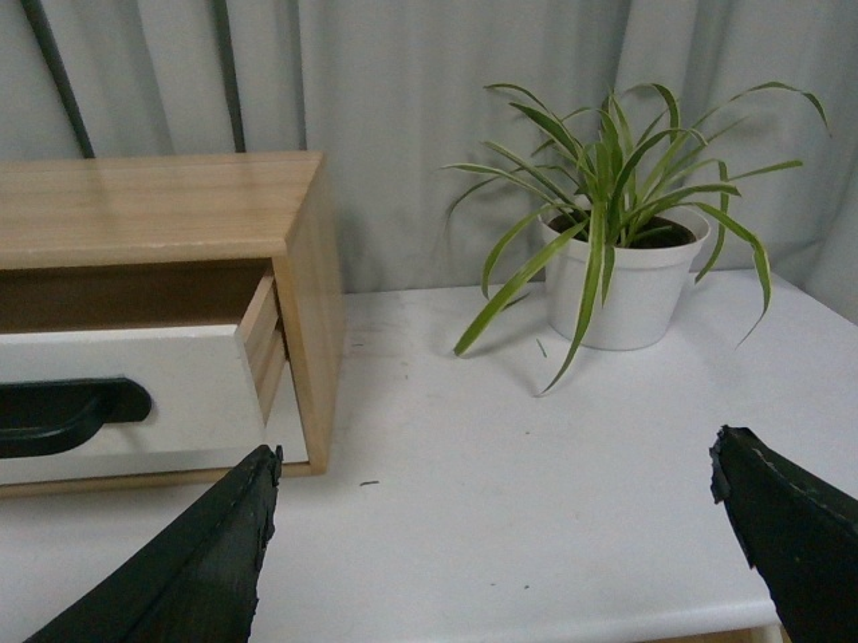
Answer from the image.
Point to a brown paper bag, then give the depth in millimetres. I can't spot any brown paper bag.
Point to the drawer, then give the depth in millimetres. (160,403), 289mm
